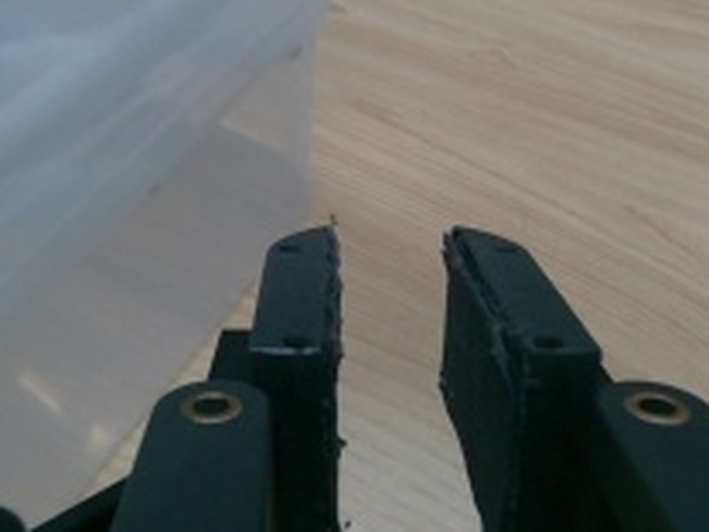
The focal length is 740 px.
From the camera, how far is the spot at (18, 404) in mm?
174
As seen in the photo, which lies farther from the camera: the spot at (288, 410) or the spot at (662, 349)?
spot at (662, 349)
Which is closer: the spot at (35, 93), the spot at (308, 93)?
spot at (35, 93)
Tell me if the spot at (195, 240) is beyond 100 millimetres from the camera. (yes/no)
yes
